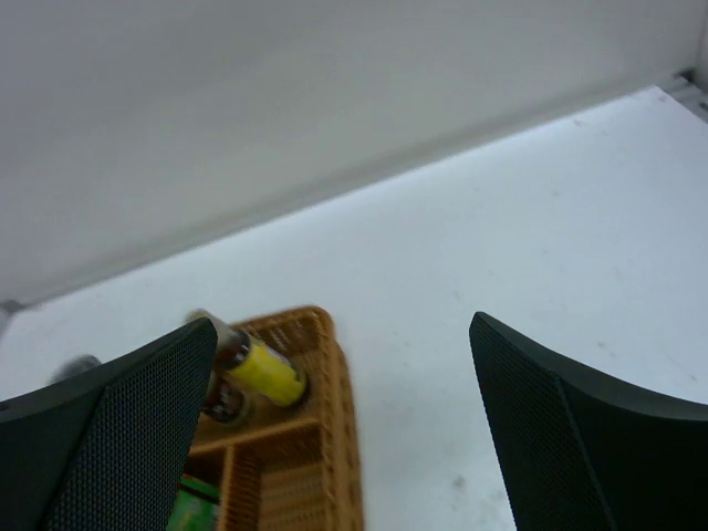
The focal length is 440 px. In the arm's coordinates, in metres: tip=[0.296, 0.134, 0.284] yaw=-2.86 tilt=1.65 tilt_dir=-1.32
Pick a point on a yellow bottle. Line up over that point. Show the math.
Yellow bottle: pixel (260, 371)
Going straight down, the gripper lands at: (483, 527)
Error right in the image ≈ -0.152 m
Error up in the image ≈ 0.114 m
Image right, in the arm's axes = (cos(yaw), sin(yaw)) = (cos(-2.86), sin(-2.86)) = (-0.961, -0.278)
Image up, in the arm's axes = (-sin(yaw), cos(yaw)) = (0.278, -0.961)
Move = error right · image right + error up · image up = -0.152 · (-0.961, -0.278) + 0.114 · (0.278, -0.961) = (0.178, -0.067) m
Goal = tip + move = (0.296, 0.134) + (0.178, -0.067) = (0.474, 0.067) m
Length of the move = √(0.178² + (-0.067)²) = 0.190 m
Lined up already (within 0.02 m)? 0.190 ≥ 0.02, so no
